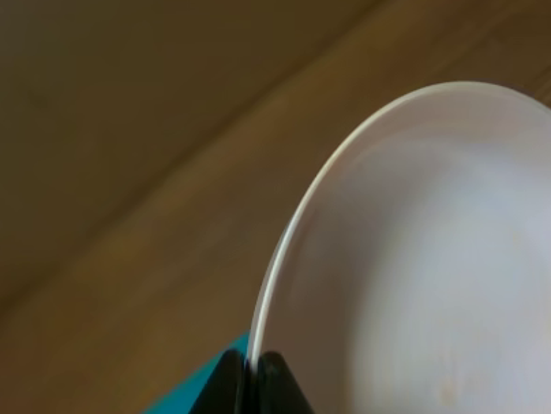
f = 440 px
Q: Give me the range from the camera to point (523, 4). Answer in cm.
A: 48 centimetres.
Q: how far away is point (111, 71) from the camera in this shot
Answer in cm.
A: 45 centimetres.
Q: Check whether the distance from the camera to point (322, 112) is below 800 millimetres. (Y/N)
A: Y.
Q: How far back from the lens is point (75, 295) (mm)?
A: 556 millimetres.
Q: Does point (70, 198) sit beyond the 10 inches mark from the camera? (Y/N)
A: Y.
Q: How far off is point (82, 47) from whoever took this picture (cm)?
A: 42 centimetres.
